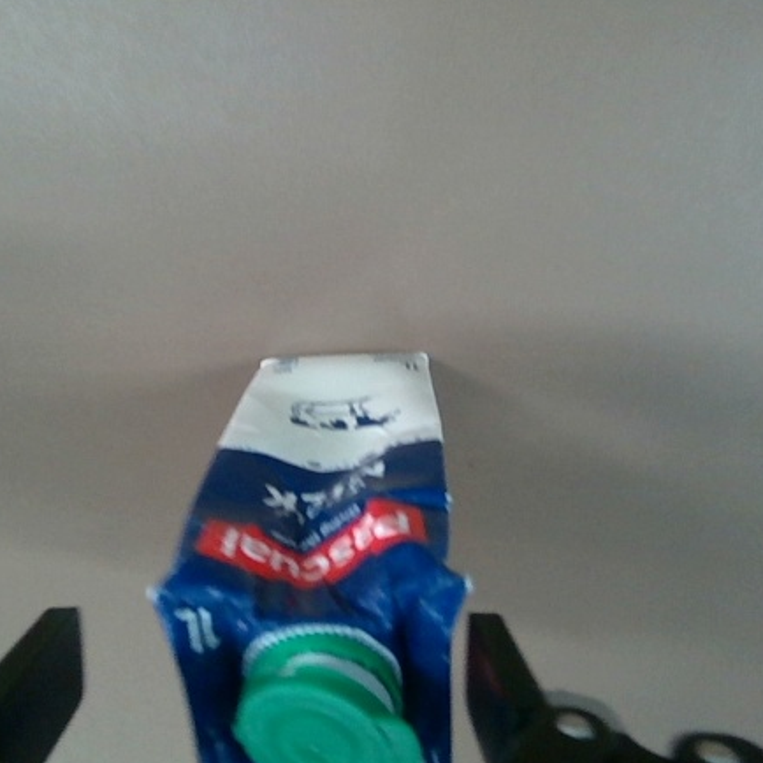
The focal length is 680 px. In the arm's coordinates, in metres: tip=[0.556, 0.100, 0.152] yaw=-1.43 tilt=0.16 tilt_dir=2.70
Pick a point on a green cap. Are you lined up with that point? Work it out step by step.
Green cap: pixel (322, 735)
Where the gripper would land: (281, 631)
Gap right in the image ≈ 0.015 m
Gap up in the image ≈ 0.010 m (measured in the arm's xy plane; from this camera angle, the point appears below the landing spot)
Image right, in the arm's axes = (cos(yaw), sin(yaw)) = (cos(-1.43), sin(-1.43)) = (0.140, -0.990)
Image up, in the arm's axes = (-sin(yaw), cos(yaw)) = (0.990, 0.140)
Move = gap right × image right + gap up × image up = 0.015 × (0.140, -0.990) + 0.010 × (0.990, 0.140) = (0.012, -0.013) m
New position = tip + move = (0.556, 0.100) + (0.012, -0.013) = (0.568, 0.087) m
Distance to move = √(0.012² + (-0.013)²) = 0.018 m
Lined up (within 0.02 m)? 0.018 < 0.02, so yes
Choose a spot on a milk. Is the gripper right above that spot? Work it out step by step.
Milk: pixel (322, 558)
Where the gripper would land: (281, 631)
Gap right in the image ≈ 0.012 m
Gap up in the image ≈ 0.027 m
Image right, in the arm's axes = (cos(yaw), sin(yaw)) = (cos(-1.43), sin(-1.43)) = (0.140, -0.990)
Image up, in the arm's axes = (-sin(yaw), cos(yaw)) = (0.990, 0.140)
Move = gap right × image right + gap up × image up = 0.012 × (0.140, -0.990) + 0.027 × (0.990, 0.140) = (0.028, -0.008) m
New position = tip + move = (0.556, 0.100) + (0.028, -0.008) = (0.584, 0.092) m
Distance to move = √(0.028² + (-0.008)²) = 0.029 m
Lined up (within 0.02 m)? 0.029 ≥ 0.02, so no
